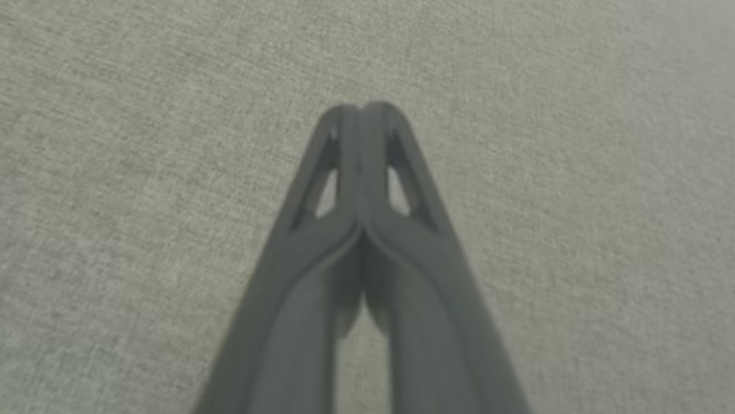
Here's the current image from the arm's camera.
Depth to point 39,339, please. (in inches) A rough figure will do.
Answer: about 6 inches
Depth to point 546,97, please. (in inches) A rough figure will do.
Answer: about 11 inches
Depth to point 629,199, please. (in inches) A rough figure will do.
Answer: about 10 inches
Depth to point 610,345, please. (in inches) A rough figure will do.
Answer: about 9 inches
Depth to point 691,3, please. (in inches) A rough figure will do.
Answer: about 16 inches
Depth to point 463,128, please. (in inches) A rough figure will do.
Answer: about 10 inches
